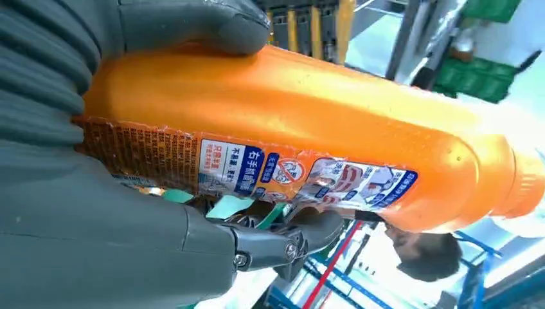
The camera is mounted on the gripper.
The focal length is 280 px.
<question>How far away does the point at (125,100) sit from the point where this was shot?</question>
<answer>roughly 4 in</answer>
